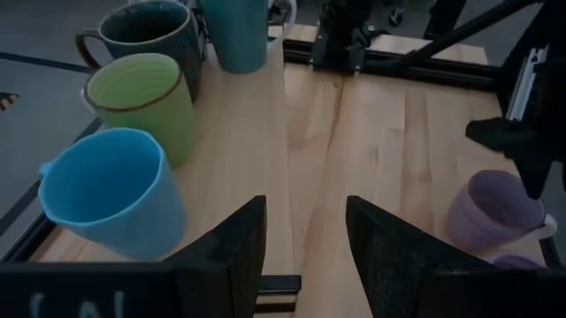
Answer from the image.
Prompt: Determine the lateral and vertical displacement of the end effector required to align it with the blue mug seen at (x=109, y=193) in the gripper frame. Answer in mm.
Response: In the gripper's frame, pointing the fingers straight at the blue mug seen at (x=109, y=193) calls for a shift of 171 mm to the left and 60 mm down.

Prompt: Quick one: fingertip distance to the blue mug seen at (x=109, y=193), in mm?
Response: The gap is 228 mm.

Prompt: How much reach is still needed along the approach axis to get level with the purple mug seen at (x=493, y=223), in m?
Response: 0.199 m in the pointing direction.

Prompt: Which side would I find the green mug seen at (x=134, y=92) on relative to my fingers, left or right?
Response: The answer is left.

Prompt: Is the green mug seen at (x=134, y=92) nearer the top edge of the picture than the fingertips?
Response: Yes.

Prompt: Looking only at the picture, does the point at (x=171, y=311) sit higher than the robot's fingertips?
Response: No.

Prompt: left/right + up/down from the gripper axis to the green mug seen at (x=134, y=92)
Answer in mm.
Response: Move 159 mm to the left and 24 mm up.

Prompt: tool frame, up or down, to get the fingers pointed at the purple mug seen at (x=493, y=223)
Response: It's down.

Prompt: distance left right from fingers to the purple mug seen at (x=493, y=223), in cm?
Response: Roughly 24.0 cm to the right.

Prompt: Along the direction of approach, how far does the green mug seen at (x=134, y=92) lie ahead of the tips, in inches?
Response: 7.5 in forward.

